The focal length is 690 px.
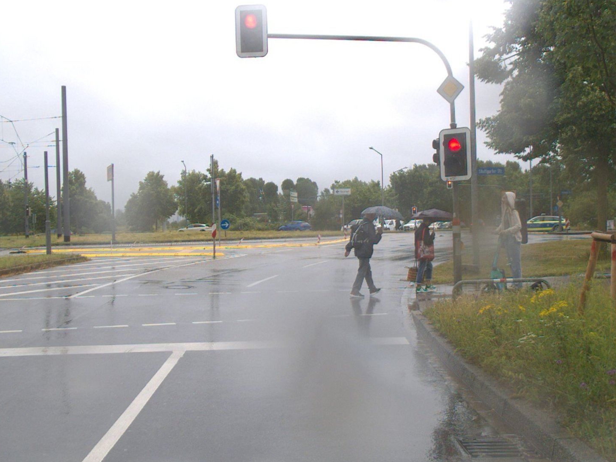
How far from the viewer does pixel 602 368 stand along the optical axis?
4.80 metres

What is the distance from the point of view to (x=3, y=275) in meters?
17.8

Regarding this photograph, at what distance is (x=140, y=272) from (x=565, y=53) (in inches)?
587

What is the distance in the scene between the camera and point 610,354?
16.2 feet

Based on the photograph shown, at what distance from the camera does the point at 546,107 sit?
2288cm

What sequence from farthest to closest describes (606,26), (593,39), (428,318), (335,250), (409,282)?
(335,250) → (409,282) → (428,318) → (593,39) → (606,26)

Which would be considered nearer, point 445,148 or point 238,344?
point 238,344

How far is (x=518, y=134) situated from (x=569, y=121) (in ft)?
7.24

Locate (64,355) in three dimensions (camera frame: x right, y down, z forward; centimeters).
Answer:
(-283, 138, 803)

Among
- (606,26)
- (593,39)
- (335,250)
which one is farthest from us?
(335,250)

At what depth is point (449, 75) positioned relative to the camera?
13800mm

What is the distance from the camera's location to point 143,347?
818 cm

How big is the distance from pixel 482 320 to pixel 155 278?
475 inches

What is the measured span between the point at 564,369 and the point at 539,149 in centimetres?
2082

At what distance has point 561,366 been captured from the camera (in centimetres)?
490

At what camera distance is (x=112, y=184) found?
37.5 m

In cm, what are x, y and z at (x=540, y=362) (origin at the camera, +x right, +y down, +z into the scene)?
(171, 92, 507)

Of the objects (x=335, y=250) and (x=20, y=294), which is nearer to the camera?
(x=20, y=294)

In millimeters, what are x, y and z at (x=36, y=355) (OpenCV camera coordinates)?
(-3104, 1365, 7905)

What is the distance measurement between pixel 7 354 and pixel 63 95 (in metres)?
34.6

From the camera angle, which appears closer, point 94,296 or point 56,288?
point 94,296

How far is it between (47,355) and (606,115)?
1706 centimetres

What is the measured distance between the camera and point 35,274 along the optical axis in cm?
1858
